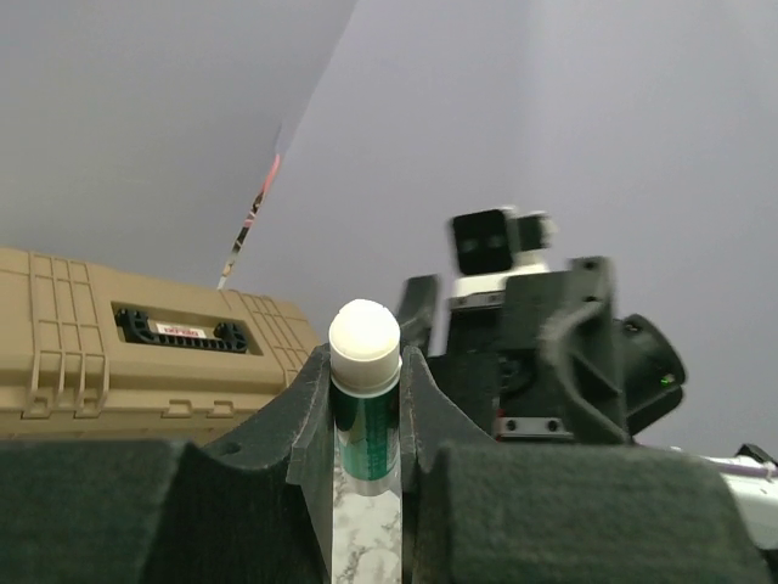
Question: Report the depth value at the small white round cap. Round it. Answer in a sentence.
Answer: The range from the camera to the small white round cap is 5 inches.

